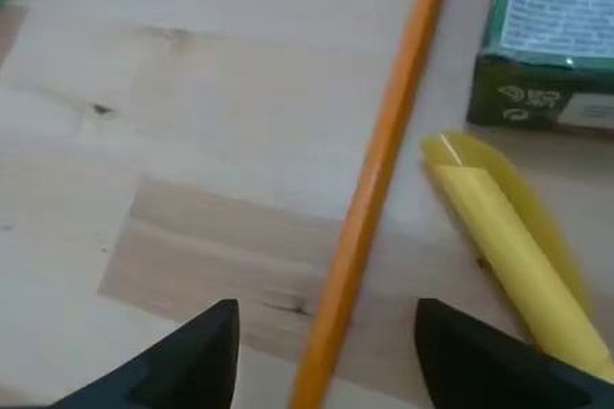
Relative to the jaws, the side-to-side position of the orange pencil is 9 millimeters right.
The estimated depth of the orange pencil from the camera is 113 millimeters.
